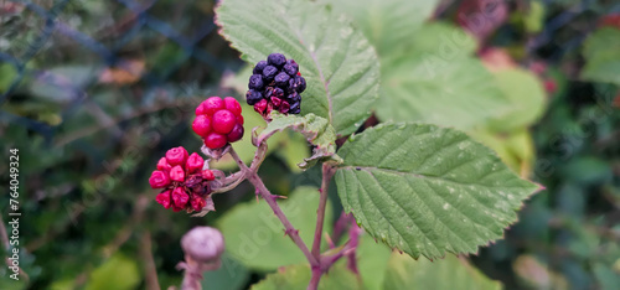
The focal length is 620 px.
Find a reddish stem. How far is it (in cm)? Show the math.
Pixel: (274, 205)
Endpoints: (231, 148), (315, 265)
Size in pixels = √((315 − 231)² + (265 − 148)²) = 144 px
True size ≈ 3.6 cm
Distance from the camera = focal length × true size ÷ size in pixels = 620 × 3.6 ÷ 144 = 15.5 cm
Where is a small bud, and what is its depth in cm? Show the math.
Pixel: (203, 244)
Endpoints: (181, 242), (223, 247)
Size in pixels = √((223 − 181)² + (247 − 242)²) = 42 px
True size ≈ 1.0 cm
Distance from the camera = focal length × true size ÷ size in pixels = 620 × 1.0 ÷ 42 = 14.8 cm
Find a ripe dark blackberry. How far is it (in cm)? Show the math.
Pixel: (275, 86)
Endpoints: (265, 118), (285, 57)
Size in pixels = √((285 − 265)² + (118 − 57)²) = 64 px
True size ≈ 1.6 cm
Distance from the camera = focal length × true size ÷ size in pixels = 620 × 1.6 ÷ 64 = 15.5 cm
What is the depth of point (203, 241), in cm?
15.4
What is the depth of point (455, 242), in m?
0.168
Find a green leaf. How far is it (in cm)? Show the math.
Pixel: (428, 188)
Endpoints: (339, 169), (517, 208)
Size in pixels = √((517 − 339)² + (208 − 169)²) = 182 px
True size ≈ 5.0 cm
Distance from the camera = focal length × true size ÷ size in pixels = 620 × 5.0 ÷ 182 = 17.0 cm
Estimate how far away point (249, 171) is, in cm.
15.0
